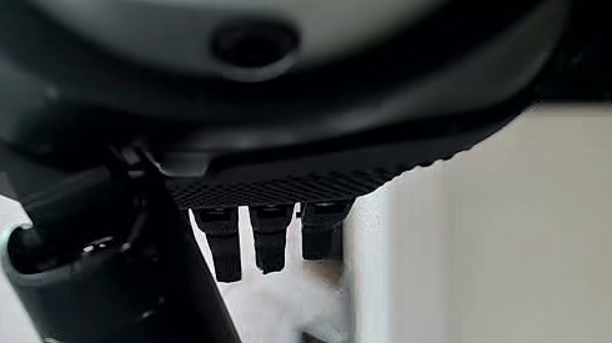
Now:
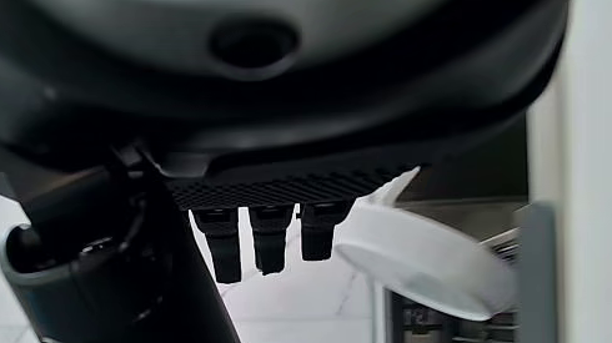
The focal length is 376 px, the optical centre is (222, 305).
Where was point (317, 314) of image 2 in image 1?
hidden
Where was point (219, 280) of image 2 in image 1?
on the gripper
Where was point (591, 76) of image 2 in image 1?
hidden
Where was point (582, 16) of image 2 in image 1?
hidden
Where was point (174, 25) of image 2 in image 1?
on the gripper
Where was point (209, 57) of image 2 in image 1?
on the gripper
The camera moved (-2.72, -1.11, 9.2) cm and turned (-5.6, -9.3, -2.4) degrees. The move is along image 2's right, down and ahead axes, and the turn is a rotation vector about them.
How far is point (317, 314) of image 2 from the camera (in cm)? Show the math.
Same point in image 1: hidden, so can't triangulate
Depth by eye ≈ 65.7 cm
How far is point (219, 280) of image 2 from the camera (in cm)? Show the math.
Same point in image 1: it moves with the camera, so can't triangulate
Depth by eye ≈ 16.9 cm
